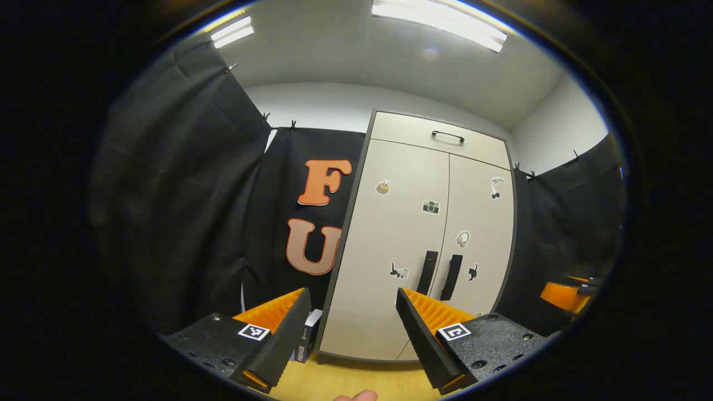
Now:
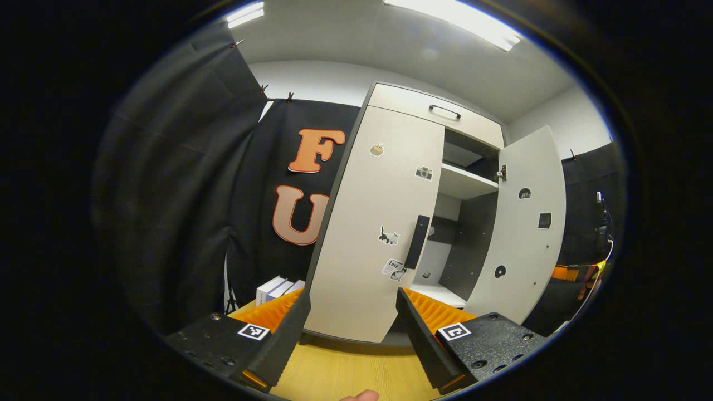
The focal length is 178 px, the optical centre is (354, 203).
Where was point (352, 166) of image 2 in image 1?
[360, 203]
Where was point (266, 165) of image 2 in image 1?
[276, 199]
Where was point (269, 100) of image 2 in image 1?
[273, 129]
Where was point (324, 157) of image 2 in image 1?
[332, 189]
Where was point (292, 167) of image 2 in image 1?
[302, 201]
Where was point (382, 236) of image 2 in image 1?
[393, 271]
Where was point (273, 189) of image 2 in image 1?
[284, 223]
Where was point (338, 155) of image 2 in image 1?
[346, 187]
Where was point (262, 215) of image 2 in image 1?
[275, 247]
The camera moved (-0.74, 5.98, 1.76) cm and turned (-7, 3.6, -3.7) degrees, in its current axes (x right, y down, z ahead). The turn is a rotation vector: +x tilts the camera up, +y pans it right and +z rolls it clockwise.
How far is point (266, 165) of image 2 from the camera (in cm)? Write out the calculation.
Match in image 1: (276, 199)
Lens distortion: too large to triangulate
Depth ≈ 89.6 cm
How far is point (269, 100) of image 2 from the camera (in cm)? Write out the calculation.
Match in image 1: (273, 129)
Lens distortion: too large to triangulate
Depth ≈ 98.1 cm
